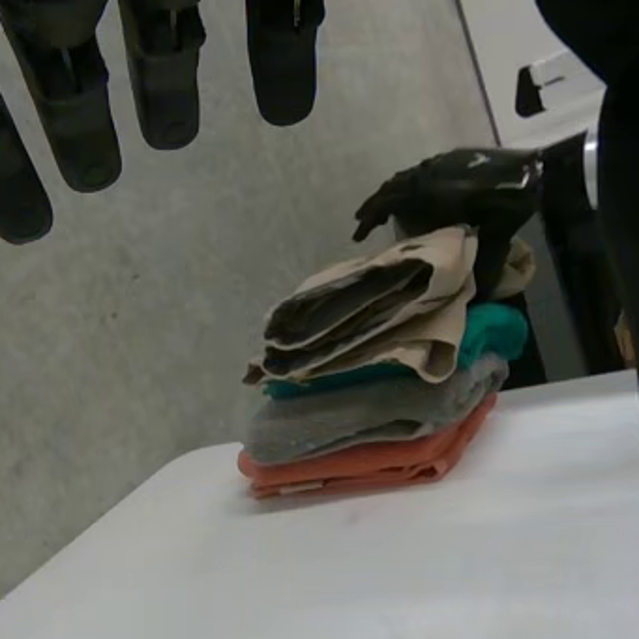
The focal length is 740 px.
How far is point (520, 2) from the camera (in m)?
2.354
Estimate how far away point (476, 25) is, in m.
2.426
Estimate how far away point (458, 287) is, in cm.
56.9
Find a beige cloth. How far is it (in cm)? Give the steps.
Location: (390, 306)
Edges: (277, 306), (464, 304)
Apparent size = sqrt((464 - 277)**2 + (306 - 304)**2) = 187 px
Real size ~ 14.9 cm
Depth = focal length * real size / apparent size = 740 * 14.9 / 187 = 59.0 cm
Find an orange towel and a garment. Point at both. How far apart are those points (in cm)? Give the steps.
Orange towel: pixel (373, 465), depth ~ 64.2 cm
Garment: pixel (394, 409), depth ~ 60.0 cm
Difference across the image ~ 5.1 cm
Depth difference = 64.2 - 60.0 = 4.2 cm
Straight-line distance = sqrt(difference across the image**2 + depth difference**2) = sqrt(5.1**2 + 4.2**2) = 6.6 cm
